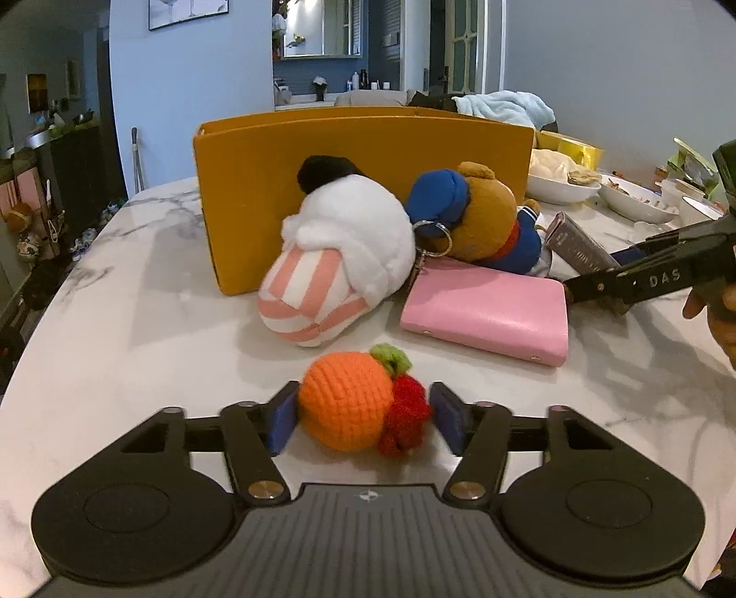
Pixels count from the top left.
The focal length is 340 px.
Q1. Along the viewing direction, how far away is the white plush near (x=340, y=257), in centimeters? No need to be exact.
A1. I'd say 17 cm.

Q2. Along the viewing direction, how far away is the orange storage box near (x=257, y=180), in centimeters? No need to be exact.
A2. I'd say 19 cm.

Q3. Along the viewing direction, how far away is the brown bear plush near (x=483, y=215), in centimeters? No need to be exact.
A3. I'd say 19 cm.

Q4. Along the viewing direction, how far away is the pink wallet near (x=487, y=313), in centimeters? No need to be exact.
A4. I'd say 18 cm.

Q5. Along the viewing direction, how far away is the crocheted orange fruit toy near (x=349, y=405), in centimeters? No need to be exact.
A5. I'd say 12 cm.

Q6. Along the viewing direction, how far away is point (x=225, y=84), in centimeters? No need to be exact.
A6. I'd say 127 cm.

